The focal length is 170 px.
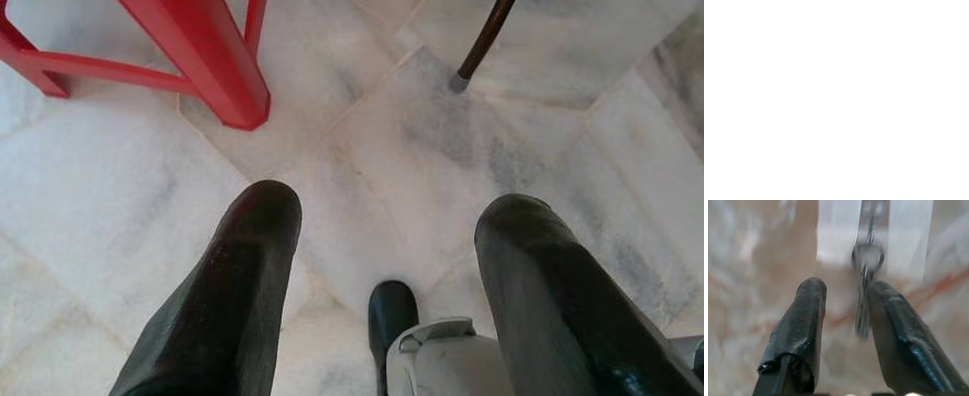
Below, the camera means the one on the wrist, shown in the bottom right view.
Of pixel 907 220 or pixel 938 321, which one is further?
pixel 938 321

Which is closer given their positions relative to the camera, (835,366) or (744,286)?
(744,286)

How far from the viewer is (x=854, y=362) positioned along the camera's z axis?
21.9cm

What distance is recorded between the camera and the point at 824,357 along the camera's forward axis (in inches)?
8.53

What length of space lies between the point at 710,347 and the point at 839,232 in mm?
214

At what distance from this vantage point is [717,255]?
0.164 metres

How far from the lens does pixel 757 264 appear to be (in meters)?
0.167

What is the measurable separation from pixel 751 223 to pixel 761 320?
0.342 ft

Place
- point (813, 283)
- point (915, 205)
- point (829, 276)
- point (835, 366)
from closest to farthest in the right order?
1. point (813, 283)
2. point (915, 205)
3. point (829, 276)
4. point (835, 366)

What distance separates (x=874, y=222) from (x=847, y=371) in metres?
0.181

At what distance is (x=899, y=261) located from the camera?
156mm

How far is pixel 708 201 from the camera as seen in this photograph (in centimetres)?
14.4

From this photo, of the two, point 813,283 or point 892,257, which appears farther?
point 892,257

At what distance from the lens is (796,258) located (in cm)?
16.2

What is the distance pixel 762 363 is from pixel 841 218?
0.408 feet

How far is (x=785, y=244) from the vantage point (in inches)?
6.17

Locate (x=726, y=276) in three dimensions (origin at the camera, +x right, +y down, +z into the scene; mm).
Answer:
(-115, -22, 174)

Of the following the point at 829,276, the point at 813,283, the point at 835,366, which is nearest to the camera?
the point at 813,283

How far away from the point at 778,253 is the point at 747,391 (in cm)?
21.7

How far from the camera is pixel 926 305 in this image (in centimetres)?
17.8

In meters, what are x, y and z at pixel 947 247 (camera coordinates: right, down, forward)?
(0.096, -0.045, 0.151)

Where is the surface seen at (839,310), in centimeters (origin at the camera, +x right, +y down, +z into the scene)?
(0.0, 1.3, 18.4)

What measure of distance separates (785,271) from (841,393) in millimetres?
186
